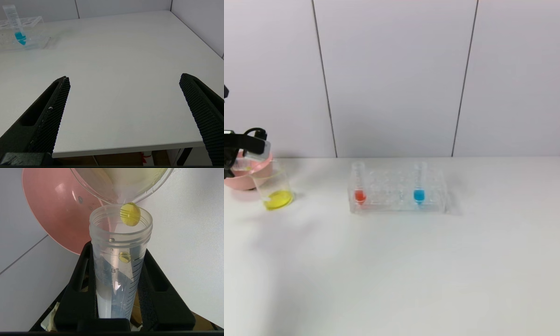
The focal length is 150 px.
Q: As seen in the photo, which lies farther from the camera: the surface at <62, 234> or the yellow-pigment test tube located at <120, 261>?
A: The surface at <62, 234>
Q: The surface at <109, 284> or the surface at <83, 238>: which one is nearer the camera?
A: The surface at <109, 284>
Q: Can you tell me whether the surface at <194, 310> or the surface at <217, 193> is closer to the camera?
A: The surface at <217, 193>
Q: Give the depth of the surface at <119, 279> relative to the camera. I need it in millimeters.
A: About 96 mm
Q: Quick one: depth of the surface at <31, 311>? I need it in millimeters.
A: About 512 mm
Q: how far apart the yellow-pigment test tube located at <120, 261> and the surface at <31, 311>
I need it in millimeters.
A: About 552 mm
